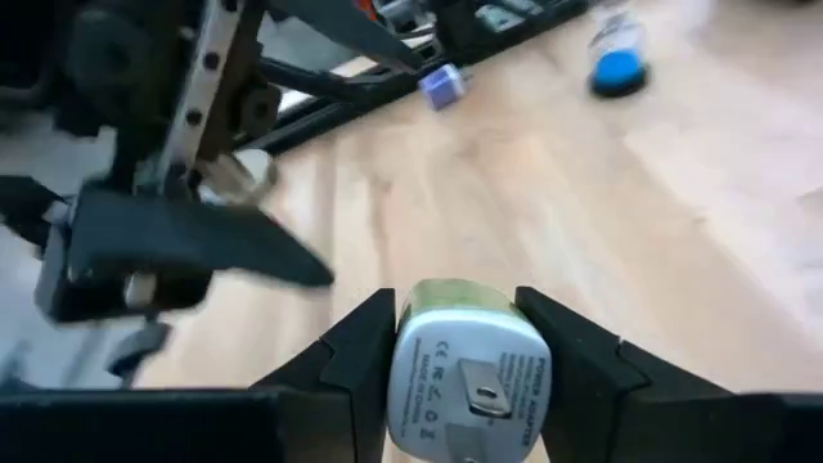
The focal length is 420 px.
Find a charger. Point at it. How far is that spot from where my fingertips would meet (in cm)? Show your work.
Where the fingertips would meet: pixel (453, 304), depth ≈ 10.9 cm
Charger: pixel (470, 377), depth ≈ 7.4 cm
Forward = object depth − fingertip depth = 7.4 − 10.9 = -3.5 cm
Right of the fingertips ≈ 0.0 cm
Down from the fingertips ≈ 0.7 cm
Straight-line distance = √(forward² + right² + down²) = √((-3.5)² + 0.0² + 0.7²) = 3.6 cm
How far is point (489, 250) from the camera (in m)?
0.278
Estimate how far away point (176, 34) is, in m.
0.134
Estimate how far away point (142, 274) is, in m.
0.142
